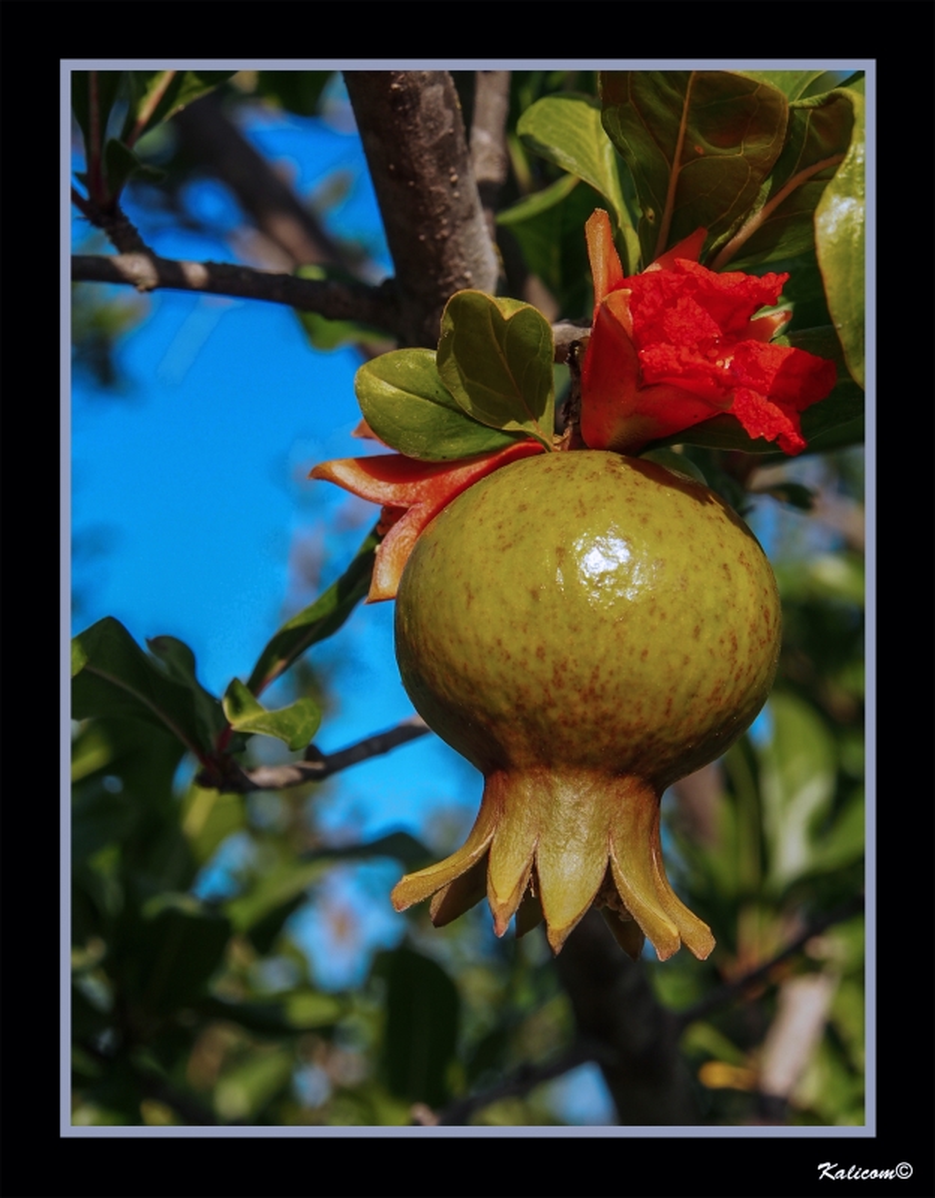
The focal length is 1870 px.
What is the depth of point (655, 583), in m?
0.30
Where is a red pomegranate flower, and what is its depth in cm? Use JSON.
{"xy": [690, 351], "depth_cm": 31.4}
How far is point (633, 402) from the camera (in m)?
0.33
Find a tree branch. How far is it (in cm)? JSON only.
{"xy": [243, 286], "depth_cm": 42.5}
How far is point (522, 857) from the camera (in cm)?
31.6
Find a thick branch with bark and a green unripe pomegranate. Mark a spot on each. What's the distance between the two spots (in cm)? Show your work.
Thick branch with bark: at (423, 190), depth ≈ 39.3 cm
Green unripe pomegranate: at (582, 680), depth ≈ 30.2 cm
Difference across the image ≈ 10.3 cm
Depth difference = 39.3 - 30.2 = 9.1 cm
Straight-line distance = sqrt(difference across the image^2 + depth difference^2) = sqrt(10.3^2 + 9.1^2) = 13.7 cm
